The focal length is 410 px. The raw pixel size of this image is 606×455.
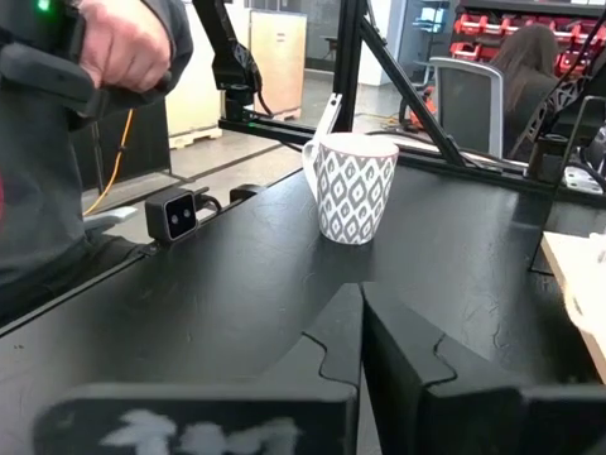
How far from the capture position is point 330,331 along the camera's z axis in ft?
0.25

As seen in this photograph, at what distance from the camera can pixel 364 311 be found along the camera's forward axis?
86mm

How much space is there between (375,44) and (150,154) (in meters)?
2.82

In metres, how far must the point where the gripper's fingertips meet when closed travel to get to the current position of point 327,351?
0.04

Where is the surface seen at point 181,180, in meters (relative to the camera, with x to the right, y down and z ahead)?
(-0.954, -0.372, 3.245)

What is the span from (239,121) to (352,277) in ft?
1.99

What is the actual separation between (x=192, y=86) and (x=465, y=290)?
363.1cm

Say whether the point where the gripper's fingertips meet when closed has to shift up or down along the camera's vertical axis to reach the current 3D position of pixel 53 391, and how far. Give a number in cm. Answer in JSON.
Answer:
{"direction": "down", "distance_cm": 8.5}

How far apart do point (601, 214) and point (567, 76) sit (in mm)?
209

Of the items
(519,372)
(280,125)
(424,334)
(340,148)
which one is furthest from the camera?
(280,125)

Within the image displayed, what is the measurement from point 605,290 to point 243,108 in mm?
746

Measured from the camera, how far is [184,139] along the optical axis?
3.72 meters

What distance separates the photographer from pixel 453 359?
6.3 centimetres

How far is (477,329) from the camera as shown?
13.24 inches

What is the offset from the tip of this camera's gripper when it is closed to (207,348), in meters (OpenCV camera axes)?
(-0.085, 0.069, 0.194)

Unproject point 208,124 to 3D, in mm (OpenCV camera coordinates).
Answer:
(-874, -960, 3848)

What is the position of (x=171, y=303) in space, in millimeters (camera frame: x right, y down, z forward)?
(-111, 65, 348)

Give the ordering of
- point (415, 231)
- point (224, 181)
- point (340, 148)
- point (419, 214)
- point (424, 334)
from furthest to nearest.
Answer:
point (224, 181) → point (419, 214) → point (415, 231) → point (340, 148) → point (424, 334)

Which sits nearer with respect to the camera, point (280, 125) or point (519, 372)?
point (519, 372)

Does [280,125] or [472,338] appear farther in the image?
[280,125]

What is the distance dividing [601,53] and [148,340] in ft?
2.01

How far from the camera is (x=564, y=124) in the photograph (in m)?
0.58

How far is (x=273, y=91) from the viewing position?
4212 mm

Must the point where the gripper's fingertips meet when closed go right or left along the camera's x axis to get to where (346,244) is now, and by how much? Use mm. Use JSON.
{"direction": "right", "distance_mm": 34}

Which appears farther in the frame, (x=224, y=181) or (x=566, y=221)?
(x=224, y=181)

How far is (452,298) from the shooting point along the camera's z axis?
374 mm

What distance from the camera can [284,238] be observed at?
0.46 m
